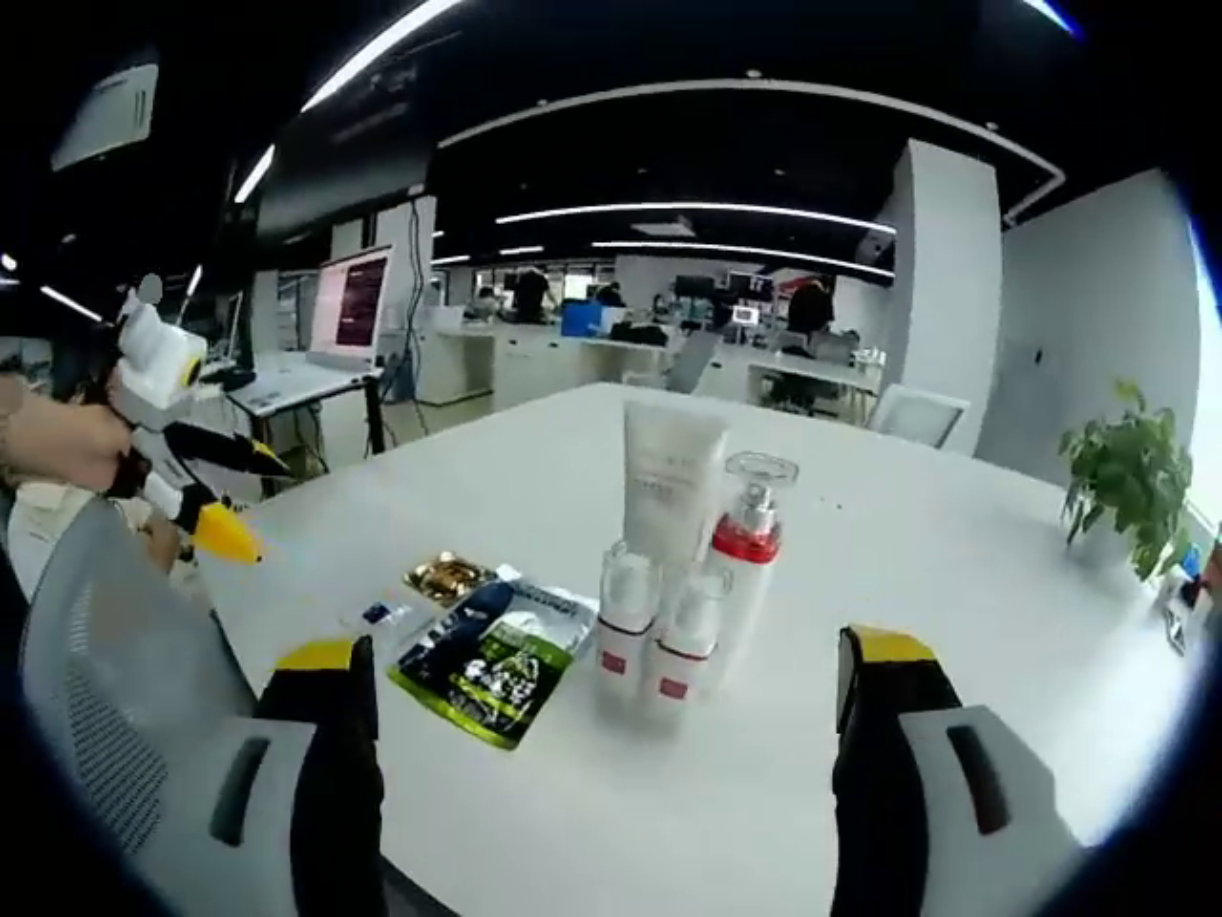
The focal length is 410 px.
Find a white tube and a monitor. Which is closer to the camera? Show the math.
White tube: at (673, 447), depth: about 21.8 cm
Monitor: at (350, 300), depth: about 65.8 cm
Compare the depths: 21.8 < 65.8
Closer to the camera: white tube
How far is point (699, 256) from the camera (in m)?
5.089
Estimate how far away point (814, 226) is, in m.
4.393
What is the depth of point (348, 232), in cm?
339.1
